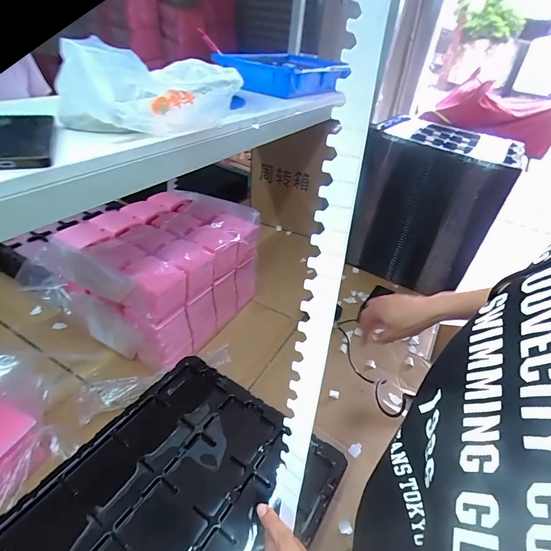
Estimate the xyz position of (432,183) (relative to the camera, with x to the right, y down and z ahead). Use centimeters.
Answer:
(39.3, -22.9, 85.8)

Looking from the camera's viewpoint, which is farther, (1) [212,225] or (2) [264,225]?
(2) [264,225]

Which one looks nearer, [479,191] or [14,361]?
[14,361]

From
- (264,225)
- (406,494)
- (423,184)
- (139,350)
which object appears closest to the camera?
(406,494)

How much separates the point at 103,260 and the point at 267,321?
39.7 centimetres

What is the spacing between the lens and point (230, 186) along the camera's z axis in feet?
4.134

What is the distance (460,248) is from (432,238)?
0.072 meters

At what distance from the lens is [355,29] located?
0.246m

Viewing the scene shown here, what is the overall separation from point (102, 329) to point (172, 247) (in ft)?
0.704

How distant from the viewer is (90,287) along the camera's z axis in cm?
64.1

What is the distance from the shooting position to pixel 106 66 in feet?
1.345

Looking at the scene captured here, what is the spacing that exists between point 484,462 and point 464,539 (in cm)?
4.1

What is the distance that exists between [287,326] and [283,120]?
1.497ft

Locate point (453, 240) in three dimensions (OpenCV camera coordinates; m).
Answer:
(0.467, -0.092, 0.902)

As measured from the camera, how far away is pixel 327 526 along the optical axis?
52.6 centimetres

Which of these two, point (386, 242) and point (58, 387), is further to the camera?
point (386, 242)

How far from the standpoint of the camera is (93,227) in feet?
2.271

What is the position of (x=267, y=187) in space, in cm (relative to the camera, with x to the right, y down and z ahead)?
(-2.5, -28.6, 111.8)

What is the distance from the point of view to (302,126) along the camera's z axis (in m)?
0.773

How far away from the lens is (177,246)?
67.5 cm

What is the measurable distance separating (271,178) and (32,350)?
0.776m

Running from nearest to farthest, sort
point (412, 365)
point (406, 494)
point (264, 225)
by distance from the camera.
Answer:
point (406, 494) → point (412, 365) → point (264, 225)

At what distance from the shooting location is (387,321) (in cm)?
55.3
